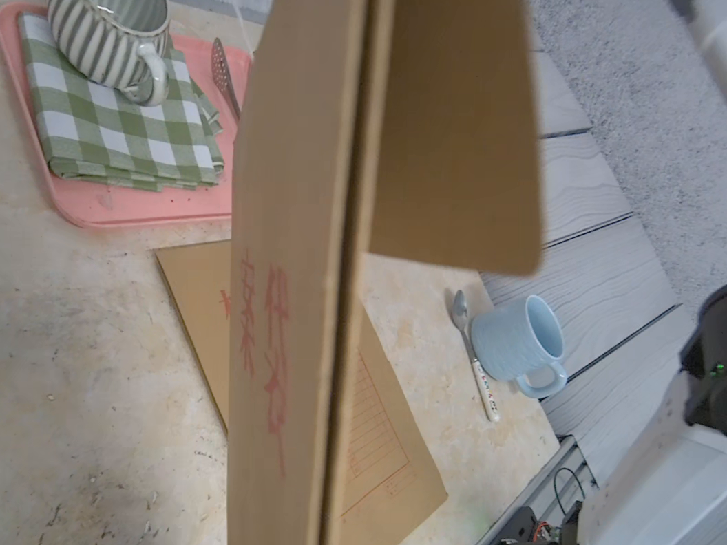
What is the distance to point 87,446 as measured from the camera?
0.291 meters

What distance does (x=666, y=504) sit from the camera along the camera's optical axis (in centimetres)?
39.2

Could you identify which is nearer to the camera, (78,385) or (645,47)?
(78,385)

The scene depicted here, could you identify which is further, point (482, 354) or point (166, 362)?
point (482, 354)

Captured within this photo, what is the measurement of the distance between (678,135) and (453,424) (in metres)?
0.457

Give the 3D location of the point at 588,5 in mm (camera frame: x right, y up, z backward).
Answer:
(292, 334, -758)

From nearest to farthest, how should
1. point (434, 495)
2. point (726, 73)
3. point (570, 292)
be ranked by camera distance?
point (726, 73), point (434, 495), point (570, 292)

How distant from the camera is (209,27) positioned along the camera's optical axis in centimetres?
59.0

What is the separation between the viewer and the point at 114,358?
13.06 inches

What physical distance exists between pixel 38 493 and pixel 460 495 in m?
0.460

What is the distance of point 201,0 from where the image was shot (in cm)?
60.2

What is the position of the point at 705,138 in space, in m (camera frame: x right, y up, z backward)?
(0.412, 0.150, -0.703)

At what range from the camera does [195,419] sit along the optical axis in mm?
359

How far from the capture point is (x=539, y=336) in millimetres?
737

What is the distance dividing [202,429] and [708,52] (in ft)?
1.195

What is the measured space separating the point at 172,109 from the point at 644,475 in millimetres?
516

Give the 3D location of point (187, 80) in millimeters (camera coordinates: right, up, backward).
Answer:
(-193, 194, -500)

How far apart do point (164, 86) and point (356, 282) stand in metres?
0.418

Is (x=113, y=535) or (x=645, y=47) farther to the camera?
(x=645, y=47)

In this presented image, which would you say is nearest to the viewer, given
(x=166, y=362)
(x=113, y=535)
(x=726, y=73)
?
(x=726, y=73)

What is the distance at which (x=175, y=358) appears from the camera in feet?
1.211

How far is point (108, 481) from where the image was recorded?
290mm

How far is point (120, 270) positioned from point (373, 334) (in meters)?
0.304
